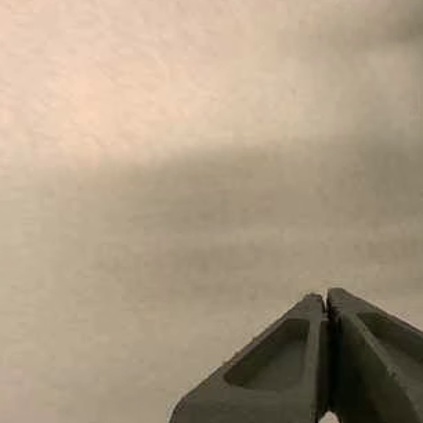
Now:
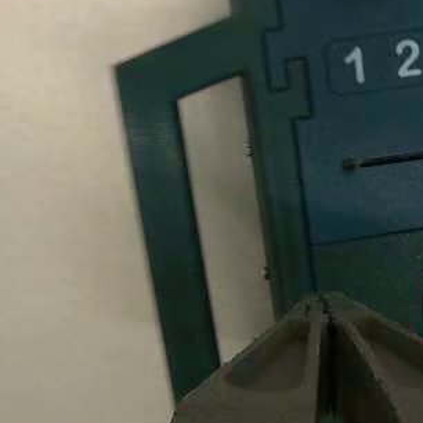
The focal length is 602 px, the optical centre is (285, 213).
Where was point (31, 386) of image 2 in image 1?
out of view
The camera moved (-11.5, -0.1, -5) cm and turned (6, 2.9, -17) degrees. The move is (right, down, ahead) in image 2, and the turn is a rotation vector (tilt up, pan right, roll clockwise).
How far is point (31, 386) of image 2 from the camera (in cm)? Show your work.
In image 1: out of view, so can't triangulate
Estimated depth: about 27.2 cm
